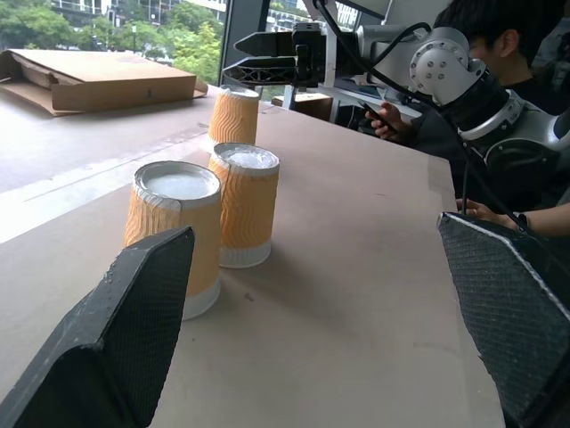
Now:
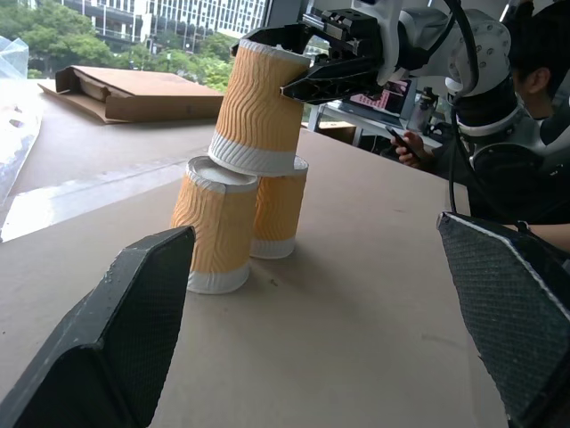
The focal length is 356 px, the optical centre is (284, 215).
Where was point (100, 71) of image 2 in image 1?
[44, 54]
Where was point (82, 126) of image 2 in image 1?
[25, 121]
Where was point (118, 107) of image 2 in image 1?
[67, 96]
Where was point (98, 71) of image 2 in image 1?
[42, 55]
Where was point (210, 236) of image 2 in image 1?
hidden
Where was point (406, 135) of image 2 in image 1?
[383, 107]
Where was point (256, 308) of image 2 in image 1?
[229, 333]
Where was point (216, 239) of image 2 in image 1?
hidden
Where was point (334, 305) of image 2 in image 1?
[316, 318]
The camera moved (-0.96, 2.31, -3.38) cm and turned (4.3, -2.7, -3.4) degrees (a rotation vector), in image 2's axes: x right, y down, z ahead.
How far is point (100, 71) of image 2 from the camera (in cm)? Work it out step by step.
Match in image 1: (44, 54)
Lens distortion: small
Corrected for the turn = (44, 54) rotated by (-4.3, 2.7, 3.4) degrees = (83, 77)
Disparity in x = 83 − 100 = -17 px
Pixels from centre = 83 − 284 = -201 px
Depth = (focal length × move right − pixels from centre × move ahead) ÷ disparity = (356 × (-0.96) − (-201) × (-3.38)) ÷ (-17) = (-341.76 − 679.38) ÷ (-17) = -1021.14 ÷ (-17) = 60.1 cm
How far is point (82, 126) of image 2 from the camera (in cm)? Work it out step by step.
Match in image 1: (25, 121)
Lens distortion: small
Corrected for the turn = (25, 121) rotated by (-4.3, 2.7, 3.4) degrees = (59, 138)
Disparity in x = 59 − 82 = -23 px
Pixels from centre = 59 − 284 = -225 px
Depth = (focal length × move right − pixels from centre × move ahead) ÷ disparity = (356 × (-0.96) − (-225) × (-3.38)) ÷ (-23) = (-341.76 − 760.5) ÷ (-23) = -1102.26 ÷ (-23) = 47.9 cm
